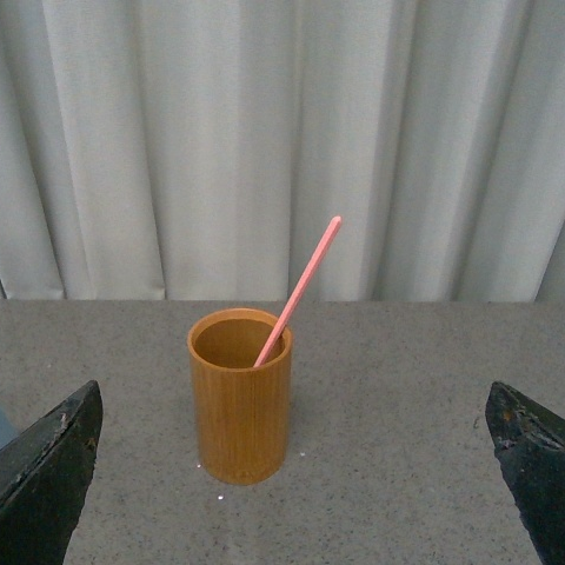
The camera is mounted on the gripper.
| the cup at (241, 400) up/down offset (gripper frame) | Down by 18 cm. |
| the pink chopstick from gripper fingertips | 27 cm. |
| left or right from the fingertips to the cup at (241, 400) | Left. |
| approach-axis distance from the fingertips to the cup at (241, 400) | 18 cm. |
